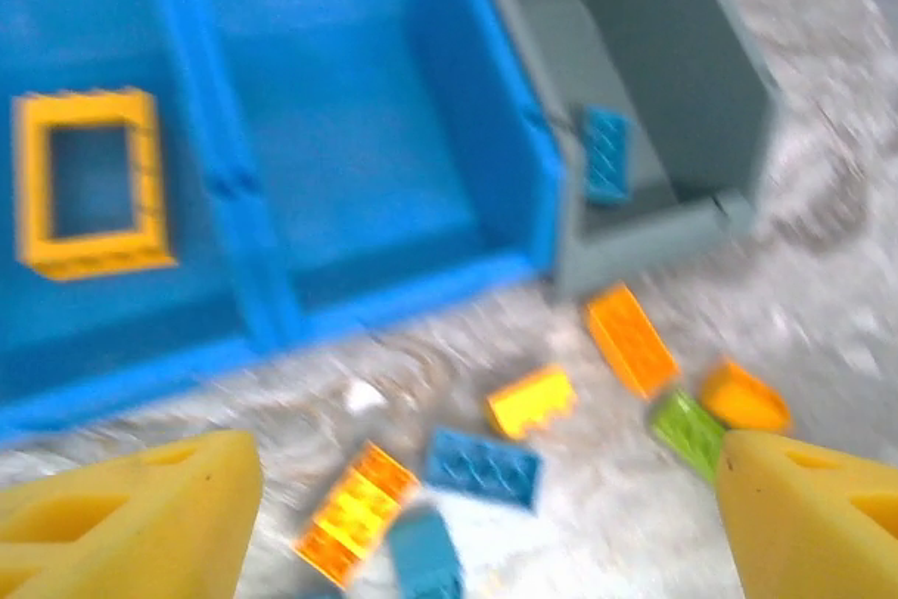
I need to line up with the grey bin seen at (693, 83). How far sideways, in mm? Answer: right: 138 millimetres
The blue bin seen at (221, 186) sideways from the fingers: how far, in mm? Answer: left: 114 millimetres
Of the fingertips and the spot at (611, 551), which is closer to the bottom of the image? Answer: the spot at (611, 551)
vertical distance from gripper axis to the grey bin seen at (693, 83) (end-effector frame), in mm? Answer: up: 4 millimetres
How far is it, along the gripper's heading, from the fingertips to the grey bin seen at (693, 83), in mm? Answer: roughly 327 millimetres
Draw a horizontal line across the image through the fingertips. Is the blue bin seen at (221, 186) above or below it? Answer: above
